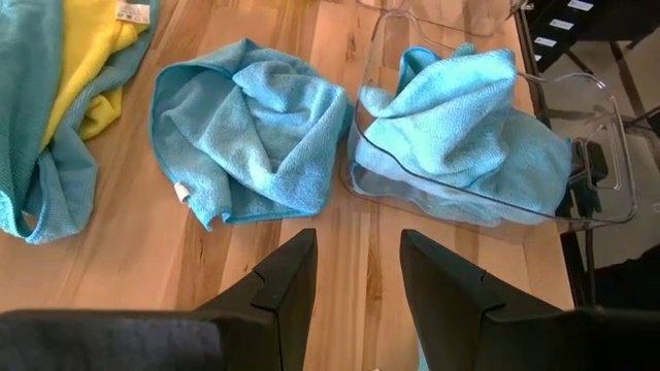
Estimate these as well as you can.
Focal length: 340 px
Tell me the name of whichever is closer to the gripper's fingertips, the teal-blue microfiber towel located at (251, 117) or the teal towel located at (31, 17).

the teal-blue microfiber towel

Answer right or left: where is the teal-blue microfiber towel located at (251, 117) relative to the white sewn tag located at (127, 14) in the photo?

right

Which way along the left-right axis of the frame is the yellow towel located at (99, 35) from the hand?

left

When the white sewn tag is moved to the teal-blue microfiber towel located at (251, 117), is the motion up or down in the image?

down

